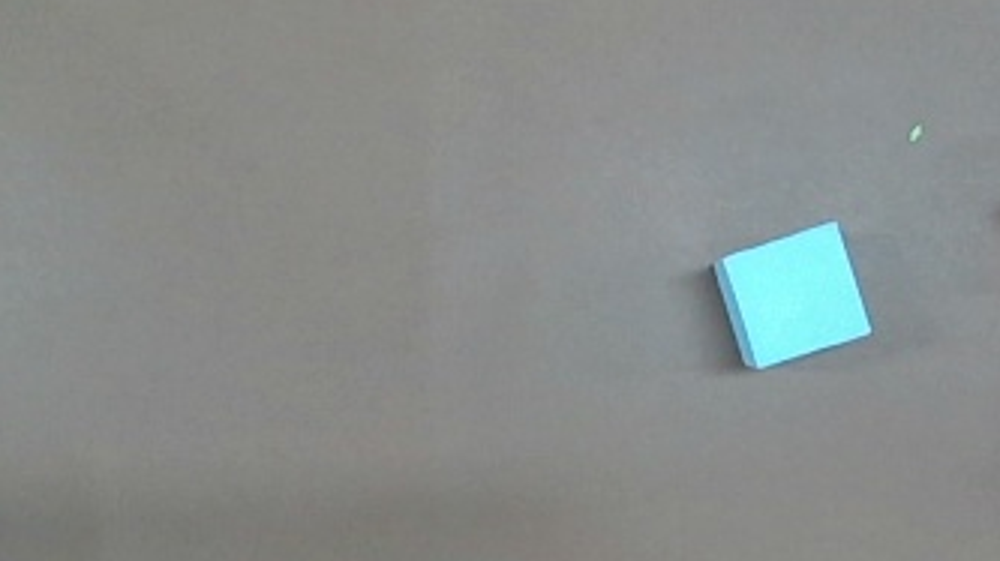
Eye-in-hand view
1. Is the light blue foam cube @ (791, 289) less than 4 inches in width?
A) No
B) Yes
B)
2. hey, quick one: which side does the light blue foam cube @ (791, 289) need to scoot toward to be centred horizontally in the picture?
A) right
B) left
B)
